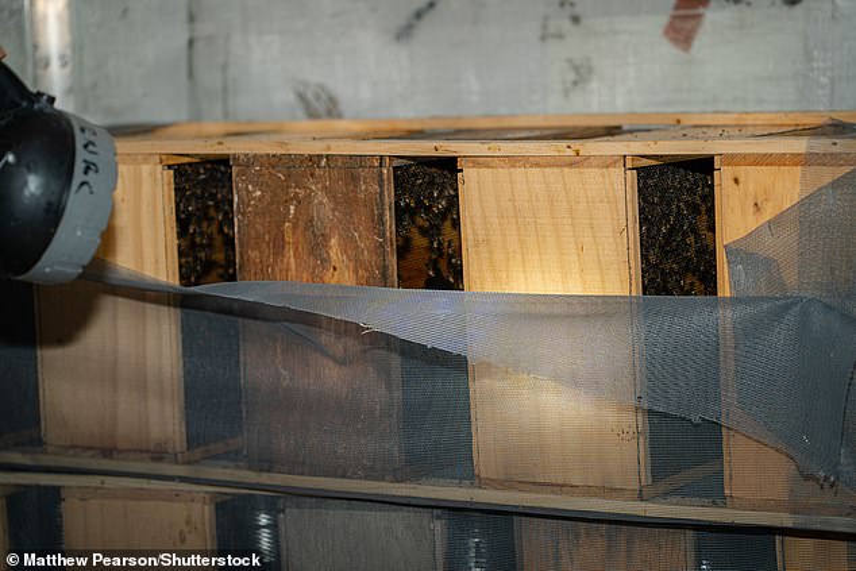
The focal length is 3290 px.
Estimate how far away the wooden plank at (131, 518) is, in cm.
241.3
